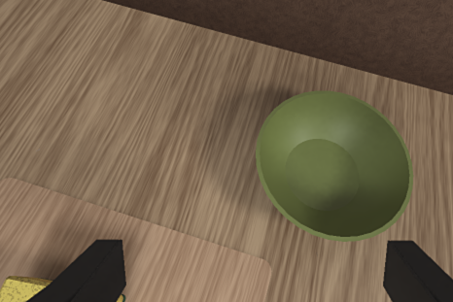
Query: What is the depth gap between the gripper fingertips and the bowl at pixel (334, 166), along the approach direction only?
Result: 14.5 centimeters
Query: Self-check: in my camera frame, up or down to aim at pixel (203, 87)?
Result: Up
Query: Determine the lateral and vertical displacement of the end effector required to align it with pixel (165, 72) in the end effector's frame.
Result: Left 8.4 centimeters, up 7.2 centimeters
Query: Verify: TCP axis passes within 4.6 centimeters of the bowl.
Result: No
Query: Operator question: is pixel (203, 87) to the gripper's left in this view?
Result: Yes
